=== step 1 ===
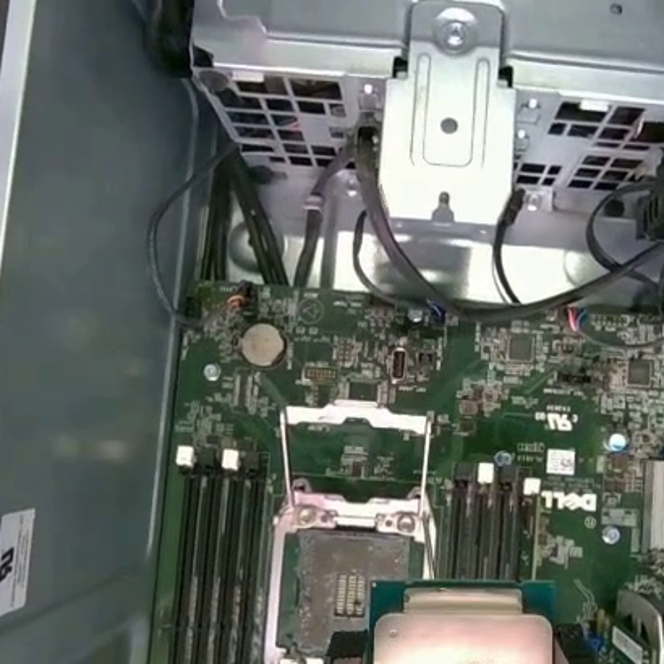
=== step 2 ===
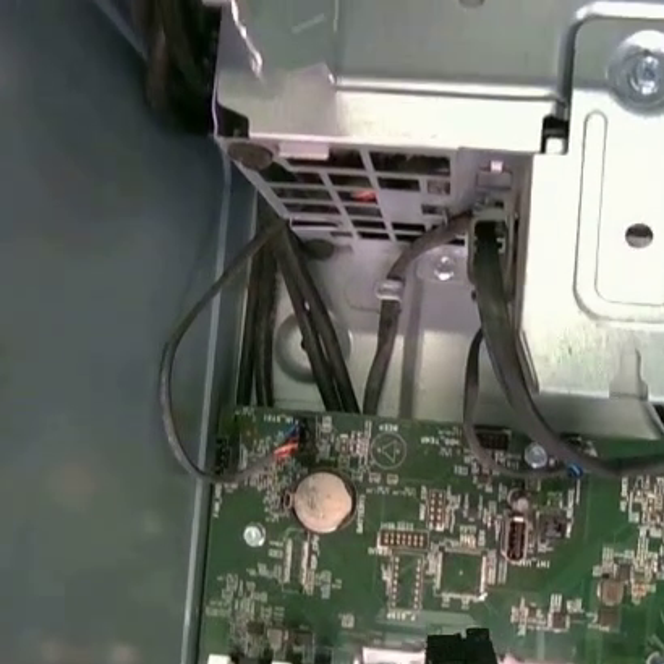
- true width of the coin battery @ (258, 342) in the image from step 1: 2 centimetres
